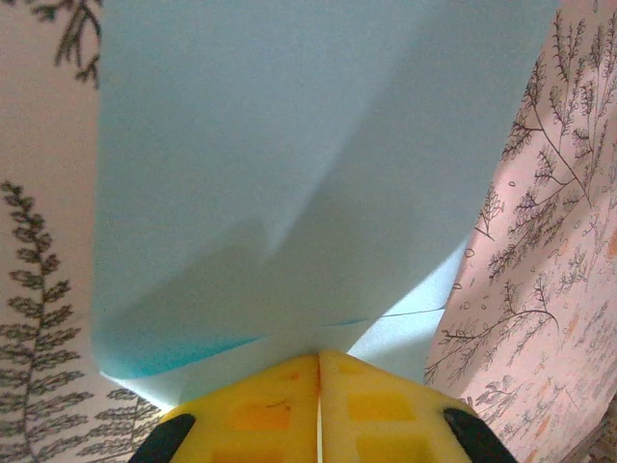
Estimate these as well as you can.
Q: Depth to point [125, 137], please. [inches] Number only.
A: 2.0
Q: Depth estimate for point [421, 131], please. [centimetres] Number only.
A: 8.8
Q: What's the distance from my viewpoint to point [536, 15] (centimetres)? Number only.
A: 10.1
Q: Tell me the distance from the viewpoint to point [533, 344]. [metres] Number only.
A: 0.203
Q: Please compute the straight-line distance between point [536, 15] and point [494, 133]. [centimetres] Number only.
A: 3.2
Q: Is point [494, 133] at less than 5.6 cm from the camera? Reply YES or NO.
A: NO
